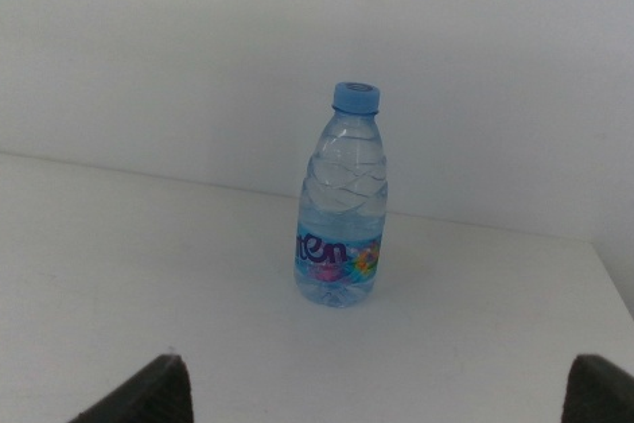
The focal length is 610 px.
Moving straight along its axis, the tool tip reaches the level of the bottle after 30.8 centimeters.
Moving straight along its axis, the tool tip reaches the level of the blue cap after 30.6 centimeters.
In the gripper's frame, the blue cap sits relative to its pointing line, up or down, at 2.0 centimeters up.
